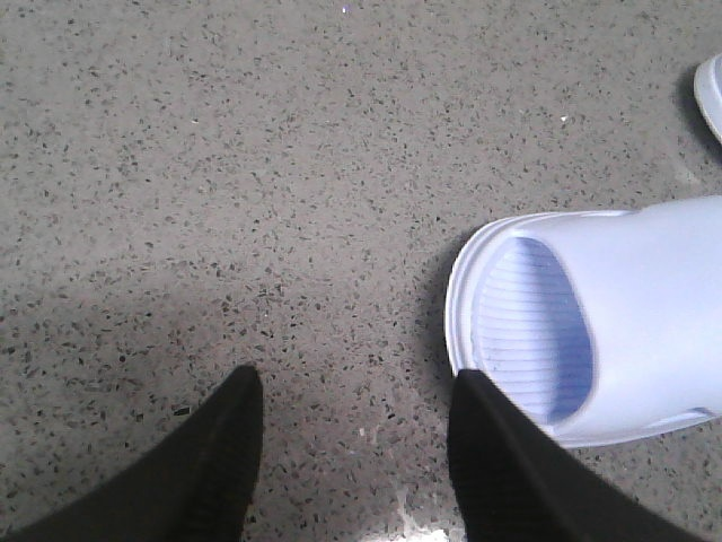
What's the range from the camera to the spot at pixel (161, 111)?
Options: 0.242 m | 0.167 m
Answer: 0.242 m
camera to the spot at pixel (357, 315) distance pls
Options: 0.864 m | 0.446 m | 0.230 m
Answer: 0.230 m
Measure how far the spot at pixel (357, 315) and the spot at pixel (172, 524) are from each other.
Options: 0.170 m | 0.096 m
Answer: 0.170 m
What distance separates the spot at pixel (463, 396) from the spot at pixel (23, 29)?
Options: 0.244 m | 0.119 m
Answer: 0.244 m
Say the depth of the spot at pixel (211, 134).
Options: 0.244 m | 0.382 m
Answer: 0.244 m
